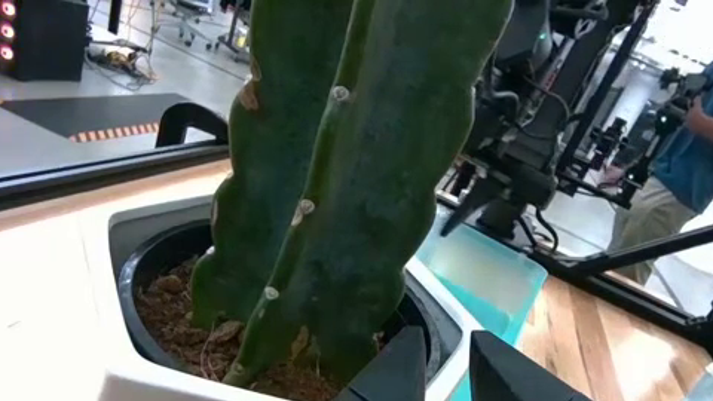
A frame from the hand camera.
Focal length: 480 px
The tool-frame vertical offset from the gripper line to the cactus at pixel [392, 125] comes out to 48 millimetres up.
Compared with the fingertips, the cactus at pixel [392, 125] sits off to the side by 15 millimetres to the left.
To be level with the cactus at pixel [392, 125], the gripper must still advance 46 millimetres.
